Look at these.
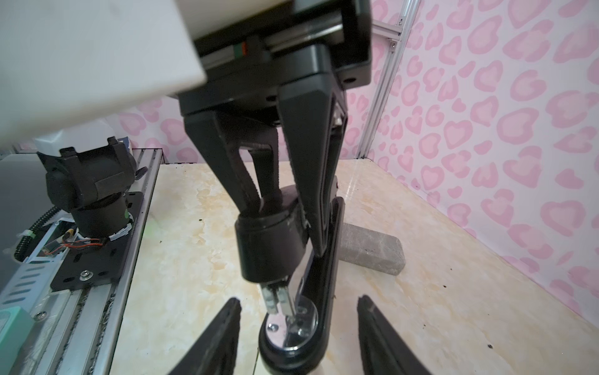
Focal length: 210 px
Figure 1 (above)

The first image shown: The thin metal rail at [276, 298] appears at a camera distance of 0.09 m.
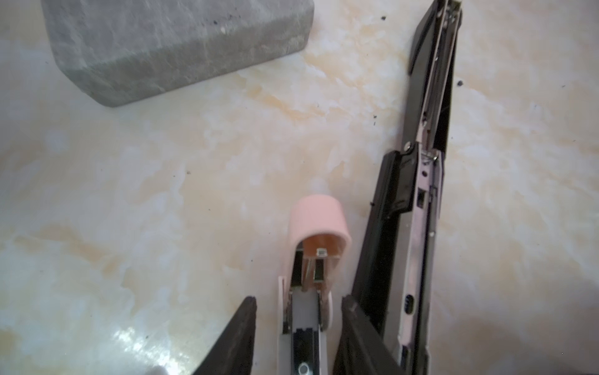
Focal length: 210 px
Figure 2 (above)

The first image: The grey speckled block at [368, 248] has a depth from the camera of 0.38 m.
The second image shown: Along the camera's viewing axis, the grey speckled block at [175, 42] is 0.13 m out.
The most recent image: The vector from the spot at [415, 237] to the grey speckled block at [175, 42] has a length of 0.18 m.
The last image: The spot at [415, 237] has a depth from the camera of 0.12 m.
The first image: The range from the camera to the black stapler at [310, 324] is 0.10 m.
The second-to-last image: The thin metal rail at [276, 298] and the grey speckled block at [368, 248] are 0.32 m apart.
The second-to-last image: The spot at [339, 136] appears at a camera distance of 0.12 m.
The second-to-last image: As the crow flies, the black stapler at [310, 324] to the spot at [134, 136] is 0.69 m.
